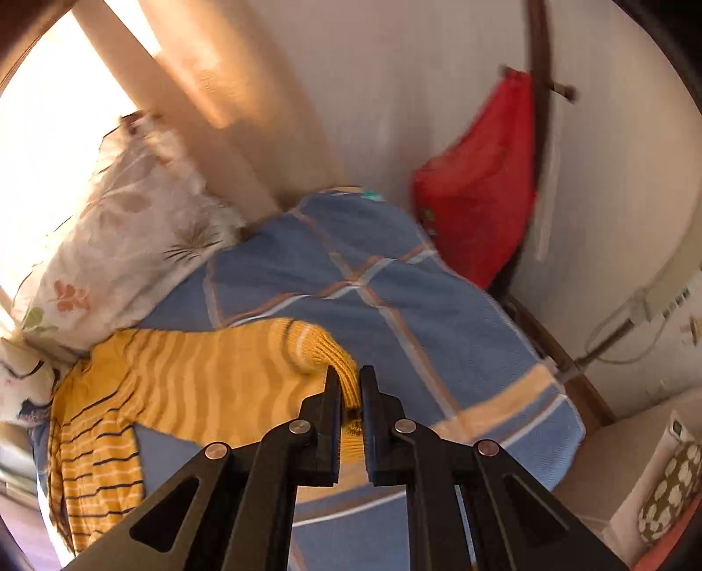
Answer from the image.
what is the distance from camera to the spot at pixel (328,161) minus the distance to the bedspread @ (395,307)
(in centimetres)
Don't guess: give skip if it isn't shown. Approx. 10.4 cm.
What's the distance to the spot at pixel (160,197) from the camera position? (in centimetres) Approx. 26.5 cm.
